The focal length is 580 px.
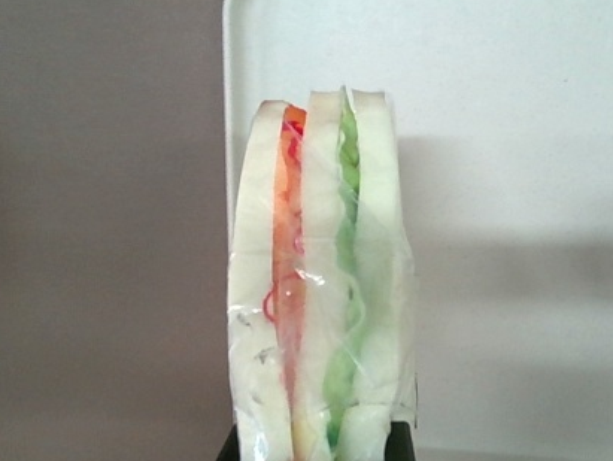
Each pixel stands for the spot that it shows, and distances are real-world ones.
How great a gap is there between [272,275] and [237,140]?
15.7 centimetres

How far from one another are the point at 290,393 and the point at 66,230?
0.231 metres

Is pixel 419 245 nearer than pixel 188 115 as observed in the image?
Yes

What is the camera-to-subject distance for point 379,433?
0.409 ft

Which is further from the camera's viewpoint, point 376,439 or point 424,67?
point 424,67

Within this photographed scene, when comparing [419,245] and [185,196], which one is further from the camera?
[185,196]

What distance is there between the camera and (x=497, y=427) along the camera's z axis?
0.275 meters

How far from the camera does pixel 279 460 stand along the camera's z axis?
12.2 cm

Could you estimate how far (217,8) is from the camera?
0.279 m

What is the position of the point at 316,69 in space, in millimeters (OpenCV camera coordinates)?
(5, -74, 269)

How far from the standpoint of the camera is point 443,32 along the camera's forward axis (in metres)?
0.253

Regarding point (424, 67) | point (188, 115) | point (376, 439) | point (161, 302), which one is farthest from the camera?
point (161, 302)

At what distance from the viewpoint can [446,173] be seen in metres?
0.262

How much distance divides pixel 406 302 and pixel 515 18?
0.169 metres

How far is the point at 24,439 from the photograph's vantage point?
34.8cm

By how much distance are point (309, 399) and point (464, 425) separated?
0.183 metres

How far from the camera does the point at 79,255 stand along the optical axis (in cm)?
31.9

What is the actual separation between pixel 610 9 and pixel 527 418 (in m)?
0.190

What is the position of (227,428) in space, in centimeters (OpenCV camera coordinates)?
(-4.3, 10.8, 31.7)

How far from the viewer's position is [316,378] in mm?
126

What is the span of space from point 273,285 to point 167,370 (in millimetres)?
209

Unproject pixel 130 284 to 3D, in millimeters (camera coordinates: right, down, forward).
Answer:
(-93, 29, 315)

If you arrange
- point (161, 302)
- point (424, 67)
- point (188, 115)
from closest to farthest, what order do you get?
point (424, 67) < point (188, 115) < point (161, 302)
